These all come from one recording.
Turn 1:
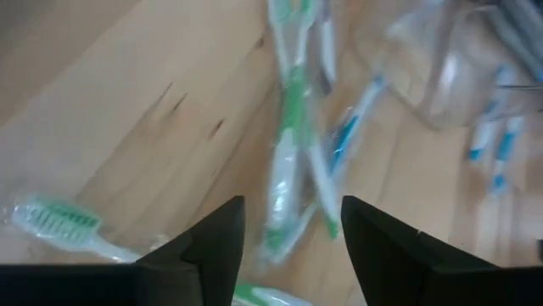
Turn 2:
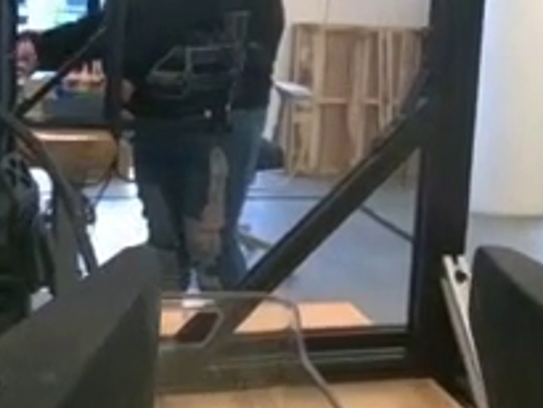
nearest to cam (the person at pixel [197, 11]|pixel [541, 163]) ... the person at pixel [197, 11]
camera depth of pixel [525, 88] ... 4354mm
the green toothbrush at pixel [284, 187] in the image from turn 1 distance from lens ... 164mm
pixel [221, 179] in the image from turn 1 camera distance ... 166mm
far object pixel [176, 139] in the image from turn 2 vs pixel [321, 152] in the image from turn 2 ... pixel [321, 152] in the image from turn 2
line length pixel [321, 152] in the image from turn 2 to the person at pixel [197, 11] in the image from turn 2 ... 2685mm
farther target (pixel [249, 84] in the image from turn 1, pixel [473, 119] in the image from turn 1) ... pixel [473, 119] in the image from turn 1
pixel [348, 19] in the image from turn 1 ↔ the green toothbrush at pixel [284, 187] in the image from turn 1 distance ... 183mm
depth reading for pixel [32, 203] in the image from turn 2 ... 621mm
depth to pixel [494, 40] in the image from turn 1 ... 403mm
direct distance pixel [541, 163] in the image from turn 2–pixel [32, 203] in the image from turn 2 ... 4093mm
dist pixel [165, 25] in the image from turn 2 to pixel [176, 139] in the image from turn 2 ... 280mm
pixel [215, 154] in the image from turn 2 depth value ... 2161mm
